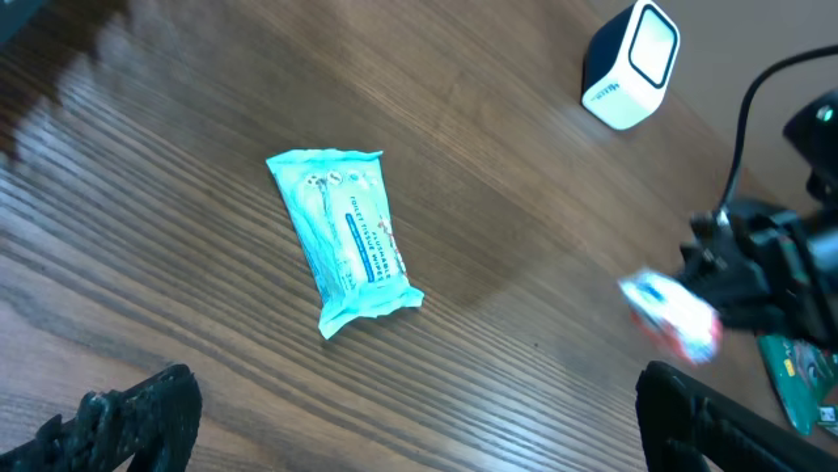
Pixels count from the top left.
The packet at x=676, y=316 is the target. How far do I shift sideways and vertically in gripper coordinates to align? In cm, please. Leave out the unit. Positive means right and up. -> [16.0, -8.8]
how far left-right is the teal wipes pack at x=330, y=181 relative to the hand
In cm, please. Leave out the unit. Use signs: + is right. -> -5.9
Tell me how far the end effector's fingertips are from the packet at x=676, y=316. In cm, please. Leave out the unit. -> 23.2
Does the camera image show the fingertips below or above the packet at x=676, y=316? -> below
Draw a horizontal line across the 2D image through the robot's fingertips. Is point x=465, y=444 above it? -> no
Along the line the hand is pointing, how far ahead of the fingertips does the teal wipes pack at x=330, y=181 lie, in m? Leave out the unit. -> 0.201
